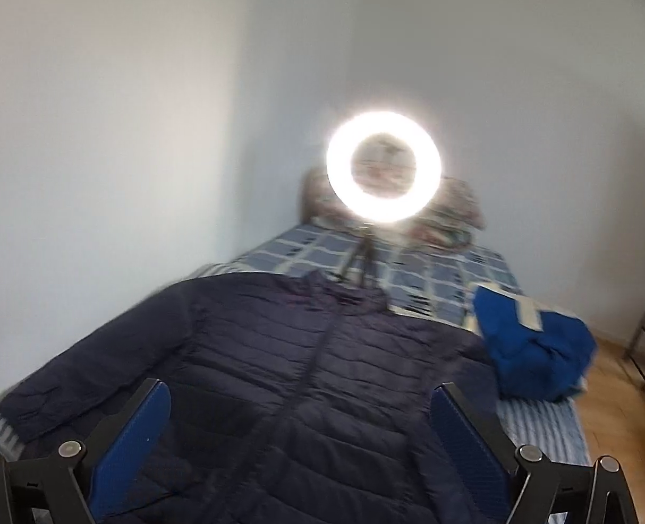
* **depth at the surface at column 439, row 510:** 306 millimetres
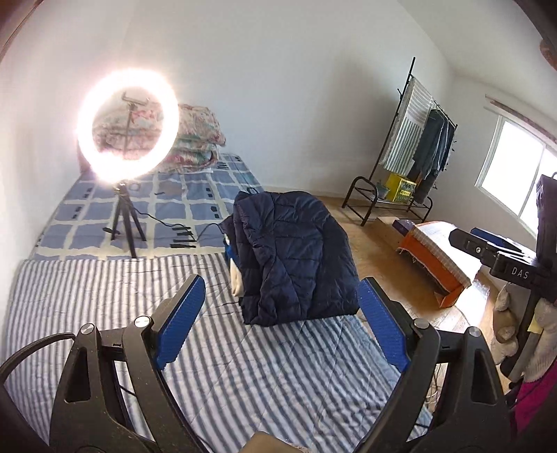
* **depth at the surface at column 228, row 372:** 336 millimetres
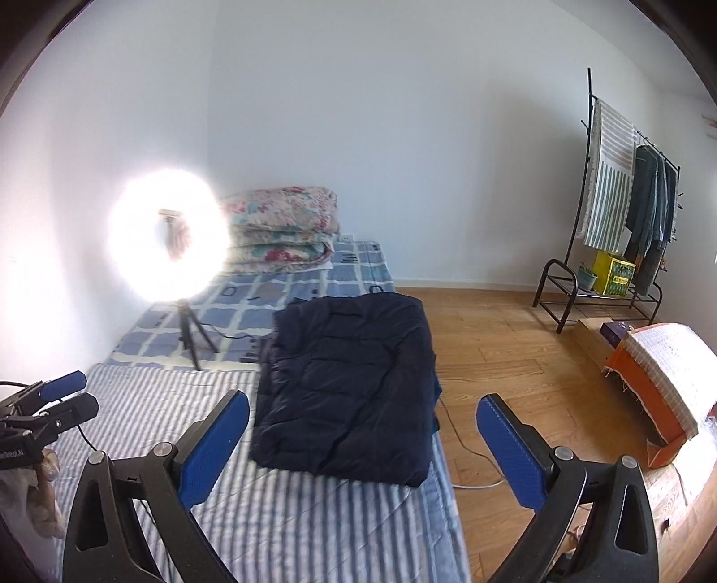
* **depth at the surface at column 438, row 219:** 1550 millimetres
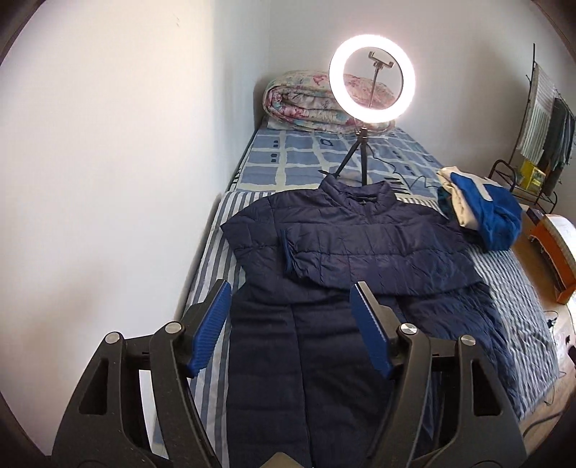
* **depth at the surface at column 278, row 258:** 414 millimetres
